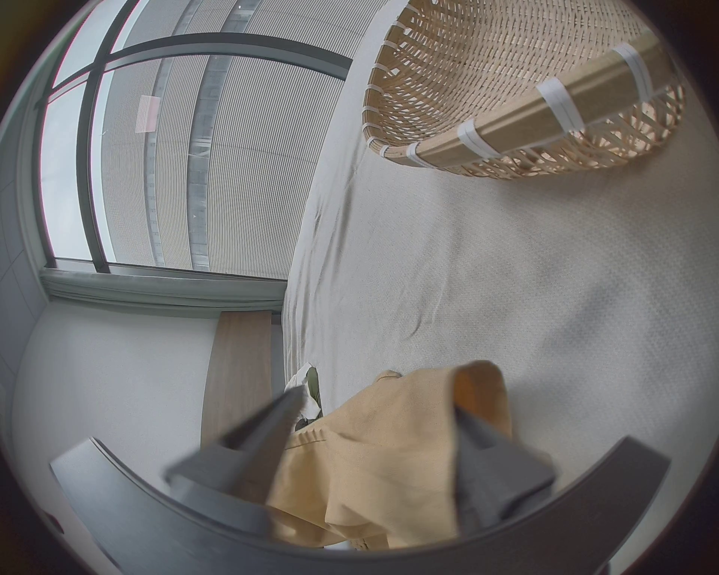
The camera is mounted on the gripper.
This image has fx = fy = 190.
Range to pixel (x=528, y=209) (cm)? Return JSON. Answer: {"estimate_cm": 8.7}
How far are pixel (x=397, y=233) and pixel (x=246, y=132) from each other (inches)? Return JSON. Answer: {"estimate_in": 44.0}
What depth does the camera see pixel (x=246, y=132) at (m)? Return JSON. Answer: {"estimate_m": 0.752}
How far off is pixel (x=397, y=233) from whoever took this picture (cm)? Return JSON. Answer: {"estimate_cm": 21.7}
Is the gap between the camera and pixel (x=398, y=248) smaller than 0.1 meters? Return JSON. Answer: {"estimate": false}
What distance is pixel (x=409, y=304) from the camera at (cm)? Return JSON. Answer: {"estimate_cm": 18.9}
